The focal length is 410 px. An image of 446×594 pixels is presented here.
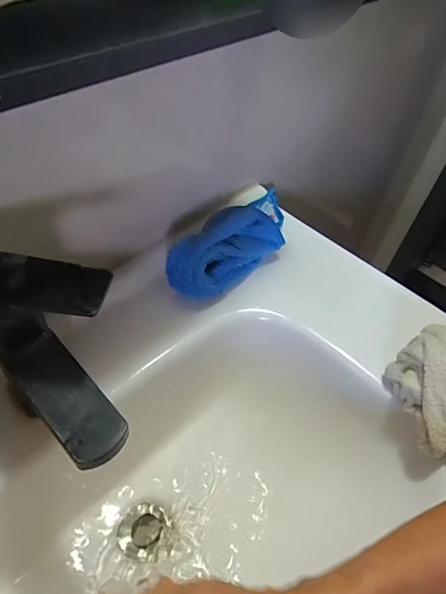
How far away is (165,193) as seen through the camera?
2.572 ft

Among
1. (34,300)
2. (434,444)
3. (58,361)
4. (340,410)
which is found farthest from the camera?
(340,410)

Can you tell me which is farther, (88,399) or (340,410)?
(340,410)

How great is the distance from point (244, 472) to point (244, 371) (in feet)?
0.40

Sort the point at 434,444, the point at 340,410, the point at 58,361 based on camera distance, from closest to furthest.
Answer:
the point at 58,361 < the point at 434,444 < the point at 340,410

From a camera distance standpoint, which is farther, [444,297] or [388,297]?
[444,297]

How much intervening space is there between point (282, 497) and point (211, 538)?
91 millimetres

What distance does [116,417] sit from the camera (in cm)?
28.8

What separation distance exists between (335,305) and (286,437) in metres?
0.18

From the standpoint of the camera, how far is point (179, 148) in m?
0.68

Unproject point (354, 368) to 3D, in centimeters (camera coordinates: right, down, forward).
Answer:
(14.8, 8.1, 46.2)

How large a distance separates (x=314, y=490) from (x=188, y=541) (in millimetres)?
152

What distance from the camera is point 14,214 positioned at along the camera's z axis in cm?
35.7

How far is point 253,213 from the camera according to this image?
52.2 cm

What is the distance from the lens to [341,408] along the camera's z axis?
1.559 feet

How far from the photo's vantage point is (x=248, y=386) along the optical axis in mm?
496

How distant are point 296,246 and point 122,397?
29.2 centimetres

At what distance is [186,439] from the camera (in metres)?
0.49

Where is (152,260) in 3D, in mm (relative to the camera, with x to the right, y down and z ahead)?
(-89, -46, 511)

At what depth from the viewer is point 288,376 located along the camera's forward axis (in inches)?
19.08

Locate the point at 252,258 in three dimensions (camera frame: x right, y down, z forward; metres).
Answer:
(0.037, -0.049, 0.514)

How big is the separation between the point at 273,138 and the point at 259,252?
73.5 centimetres

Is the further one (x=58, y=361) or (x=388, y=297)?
(x=388, y=297)
